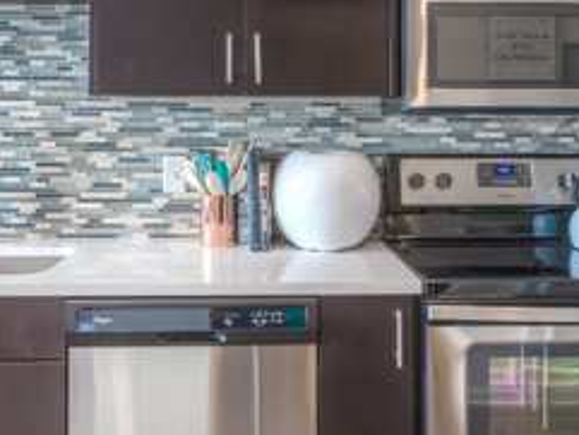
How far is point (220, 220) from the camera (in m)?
2.19
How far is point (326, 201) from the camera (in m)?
2.11
